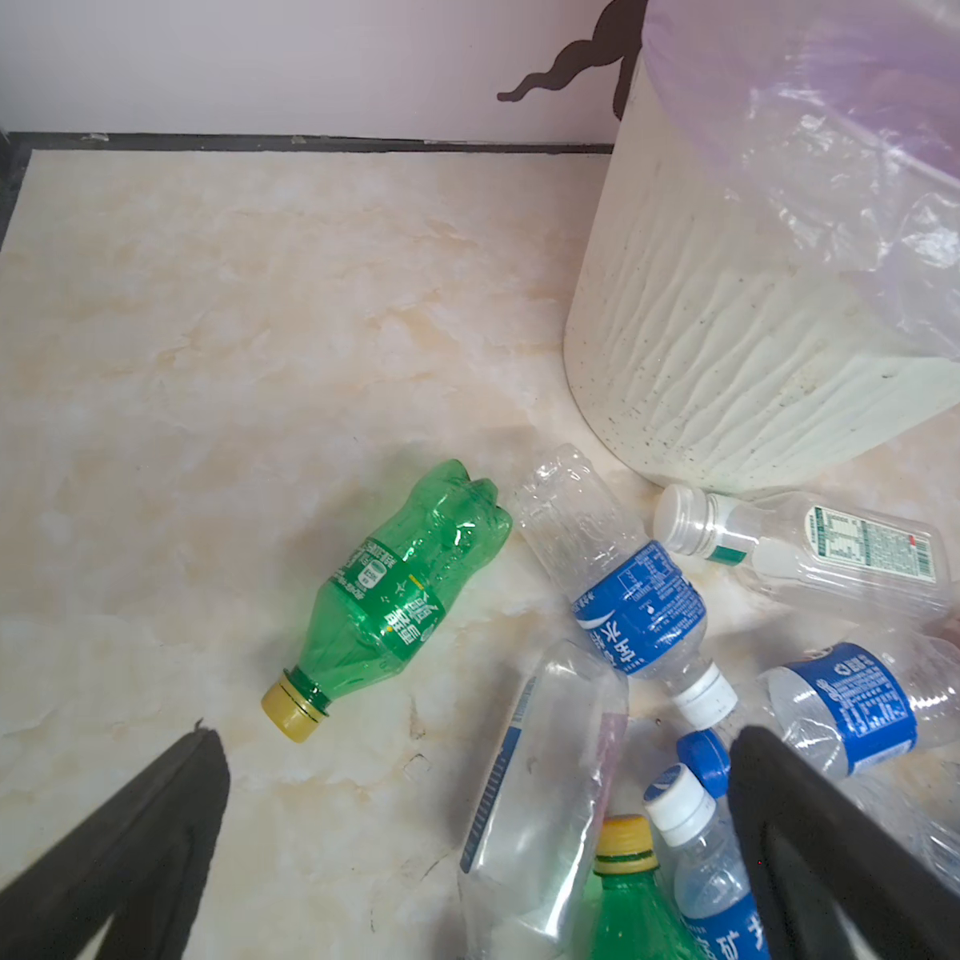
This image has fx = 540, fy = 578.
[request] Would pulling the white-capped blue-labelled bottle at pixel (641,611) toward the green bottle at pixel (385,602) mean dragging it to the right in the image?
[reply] No.
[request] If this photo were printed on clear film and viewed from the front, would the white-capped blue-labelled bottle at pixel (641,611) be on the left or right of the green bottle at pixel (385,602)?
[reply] Right.
